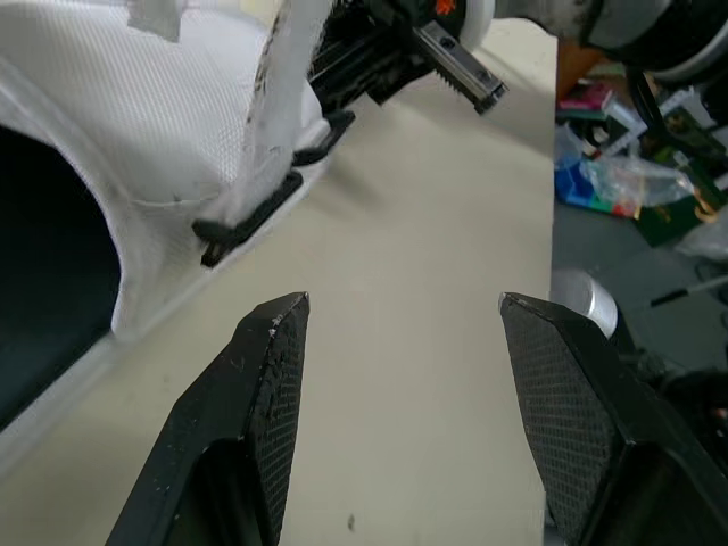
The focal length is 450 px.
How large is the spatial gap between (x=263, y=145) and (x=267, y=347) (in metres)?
0.049

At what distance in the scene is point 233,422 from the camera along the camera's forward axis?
0.200ft

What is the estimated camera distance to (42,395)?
4.15 inches

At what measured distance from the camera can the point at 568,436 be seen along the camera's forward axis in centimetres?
7.0

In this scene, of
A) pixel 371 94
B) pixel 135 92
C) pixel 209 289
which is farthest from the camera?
pixel 371 94

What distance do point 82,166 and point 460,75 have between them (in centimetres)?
14.0

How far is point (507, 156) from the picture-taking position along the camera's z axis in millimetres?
265

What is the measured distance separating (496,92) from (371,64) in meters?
0.052

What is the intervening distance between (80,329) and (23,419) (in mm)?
23

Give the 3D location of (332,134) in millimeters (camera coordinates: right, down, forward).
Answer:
(-11, -46, 146)

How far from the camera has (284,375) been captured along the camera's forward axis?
7.9cm

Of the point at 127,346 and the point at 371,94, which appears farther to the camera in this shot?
the point at 371,94

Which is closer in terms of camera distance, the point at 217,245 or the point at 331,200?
the point at 217,245

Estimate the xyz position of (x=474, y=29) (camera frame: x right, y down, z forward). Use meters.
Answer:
(0.047, -0.106, 0.192)

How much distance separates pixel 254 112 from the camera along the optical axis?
0.090 metres

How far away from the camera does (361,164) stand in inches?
8.27

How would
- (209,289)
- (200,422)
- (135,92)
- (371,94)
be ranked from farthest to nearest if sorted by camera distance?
1. (371,94)
2. (209,289)
3. (135,92)
4. (200,422)

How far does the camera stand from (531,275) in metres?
0.231

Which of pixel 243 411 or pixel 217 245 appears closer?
pixel 243 411

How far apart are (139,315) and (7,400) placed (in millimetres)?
33

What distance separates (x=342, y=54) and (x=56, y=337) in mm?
140

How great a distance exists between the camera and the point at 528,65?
0.325 m

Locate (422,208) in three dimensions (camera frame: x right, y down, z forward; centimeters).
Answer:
(2.7, -3.2, 21.7)
